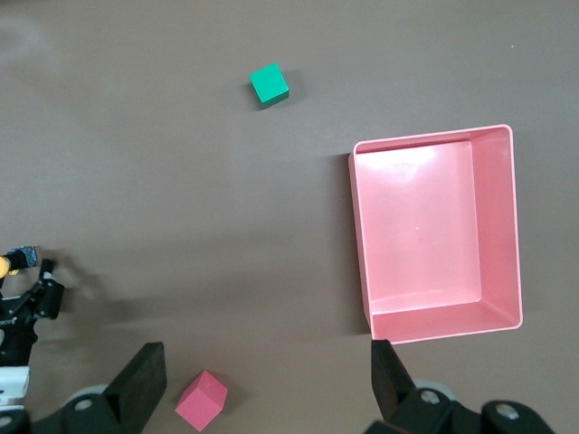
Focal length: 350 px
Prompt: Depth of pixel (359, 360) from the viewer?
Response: Approximately 66.1 cm

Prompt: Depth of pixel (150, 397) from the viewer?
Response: Approximately 13.3 cm

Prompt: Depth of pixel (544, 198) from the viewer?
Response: Approximately 62.8 cm

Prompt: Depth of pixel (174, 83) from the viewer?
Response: Approximately 60.1 cm

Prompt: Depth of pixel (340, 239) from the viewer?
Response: Approximately 63.5 cm

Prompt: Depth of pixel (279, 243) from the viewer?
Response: Approximately 63.5 cm

